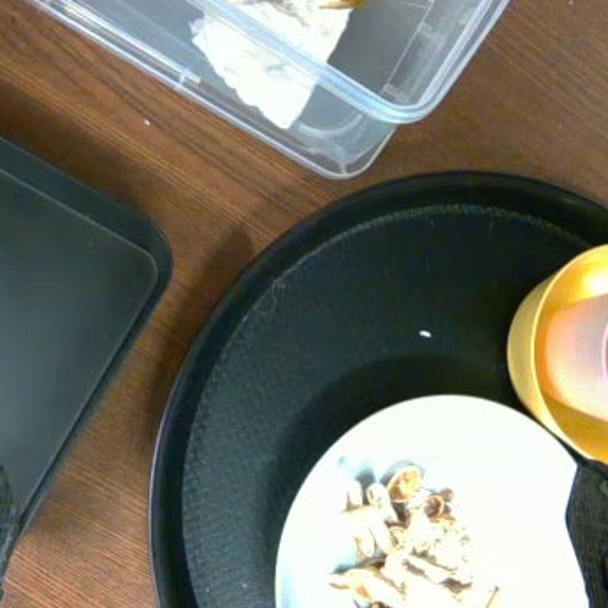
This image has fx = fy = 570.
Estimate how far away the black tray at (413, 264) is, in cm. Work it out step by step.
Physical span ≈ 29.6 cm
Edge pixels: (150, 519), (566, 194)
Span in the image = √((566 - 150)² + (519 - 194)²) = 528 px
Depth = focal length × physical span / span in the image = 570 × 29.6 / 528 = 32.0 cm
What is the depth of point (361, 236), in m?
0.329
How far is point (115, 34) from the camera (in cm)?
31.8
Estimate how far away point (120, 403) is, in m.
0.303
